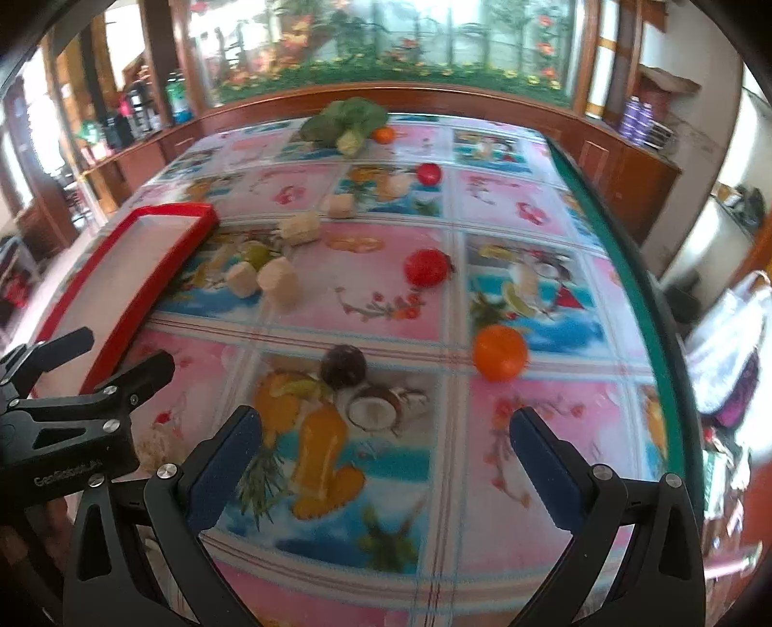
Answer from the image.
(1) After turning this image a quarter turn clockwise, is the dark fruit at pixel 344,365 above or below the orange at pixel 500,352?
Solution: above
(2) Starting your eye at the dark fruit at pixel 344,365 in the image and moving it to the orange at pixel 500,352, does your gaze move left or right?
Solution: right
